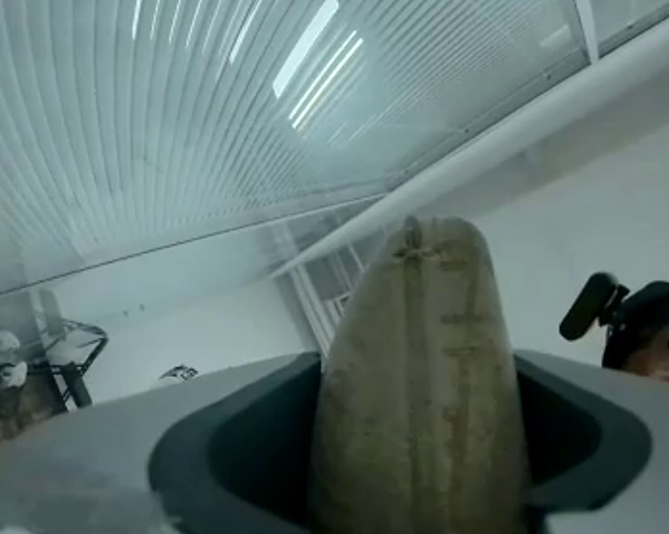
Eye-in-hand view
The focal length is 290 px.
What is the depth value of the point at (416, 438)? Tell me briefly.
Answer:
About 8.0 cm from the camera.
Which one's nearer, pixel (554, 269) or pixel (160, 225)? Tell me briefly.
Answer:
Pixel (160, 225) is the nearer one.
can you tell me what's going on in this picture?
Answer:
a dark gripper is holding a worn, tan, rounded object up close to the camera, with a white room and a ribbed, shiny ceiling behind it.
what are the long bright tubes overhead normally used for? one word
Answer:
lighting
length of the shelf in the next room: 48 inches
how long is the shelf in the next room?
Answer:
the shelf in the next room is 48 inches long.
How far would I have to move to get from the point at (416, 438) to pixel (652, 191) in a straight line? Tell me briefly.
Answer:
~219.9 cm
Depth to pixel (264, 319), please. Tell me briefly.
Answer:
The camera is 340.3 cm from pixel (264, 319).
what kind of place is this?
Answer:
a white room indoors
